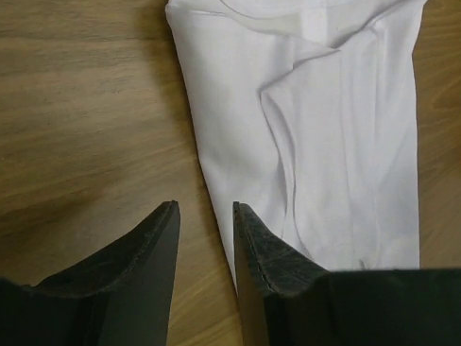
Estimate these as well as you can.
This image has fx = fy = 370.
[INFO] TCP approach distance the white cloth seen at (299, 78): 9.1 cm
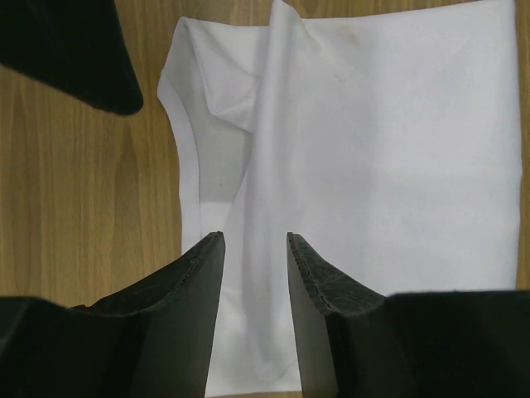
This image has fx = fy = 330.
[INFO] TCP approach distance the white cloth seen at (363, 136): 7.9 cm
